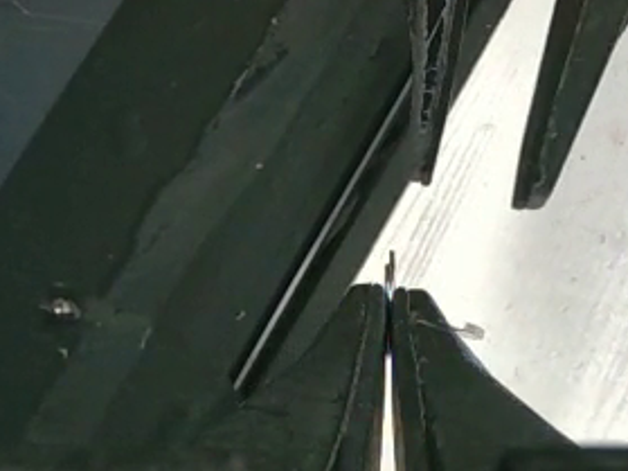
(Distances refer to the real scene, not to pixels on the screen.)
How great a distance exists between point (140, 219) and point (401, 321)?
27.2 centimetres

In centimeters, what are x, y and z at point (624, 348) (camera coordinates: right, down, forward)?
(12.1, 4.4, 33.7)

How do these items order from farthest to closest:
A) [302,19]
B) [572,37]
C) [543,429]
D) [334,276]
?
1. [302,19]
2. [334,276]
3. [572,37]
4. [543,429]

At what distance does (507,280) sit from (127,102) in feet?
0.605

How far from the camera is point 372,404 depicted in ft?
0.352

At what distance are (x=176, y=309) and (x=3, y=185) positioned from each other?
99 mm

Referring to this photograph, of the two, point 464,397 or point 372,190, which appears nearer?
point 464,397

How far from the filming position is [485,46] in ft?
1.247

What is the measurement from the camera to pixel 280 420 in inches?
3.56

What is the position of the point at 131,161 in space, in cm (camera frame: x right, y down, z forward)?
(-7.8, -3.3, 39.4)

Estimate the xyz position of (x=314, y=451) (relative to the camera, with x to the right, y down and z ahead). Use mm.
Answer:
(0, 20, 82)

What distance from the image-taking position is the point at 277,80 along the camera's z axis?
39.1 cm

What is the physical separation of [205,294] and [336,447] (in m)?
0.294

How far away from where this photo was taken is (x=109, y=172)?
0.394 meters

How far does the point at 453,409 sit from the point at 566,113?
78 mm

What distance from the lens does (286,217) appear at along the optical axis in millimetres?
377

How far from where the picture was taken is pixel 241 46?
0.398 m

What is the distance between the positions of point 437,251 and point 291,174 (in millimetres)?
71

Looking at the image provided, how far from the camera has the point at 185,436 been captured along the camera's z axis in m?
0.362

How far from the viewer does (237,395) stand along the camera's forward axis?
36.4 centimetres

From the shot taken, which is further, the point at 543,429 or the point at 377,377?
the point at 377,377

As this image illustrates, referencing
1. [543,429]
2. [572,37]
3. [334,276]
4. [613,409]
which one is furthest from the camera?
[334,276]

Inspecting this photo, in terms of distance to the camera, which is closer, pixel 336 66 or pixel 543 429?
pixel 543 429
